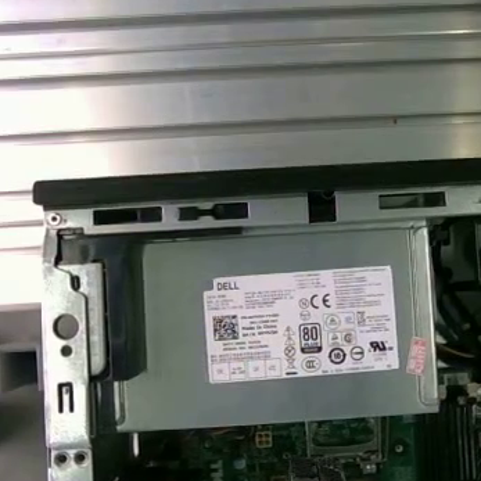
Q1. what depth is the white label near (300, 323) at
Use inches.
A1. 9 in

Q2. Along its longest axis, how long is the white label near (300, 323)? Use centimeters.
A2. 8 cm

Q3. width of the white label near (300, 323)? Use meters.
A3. 0.04 m

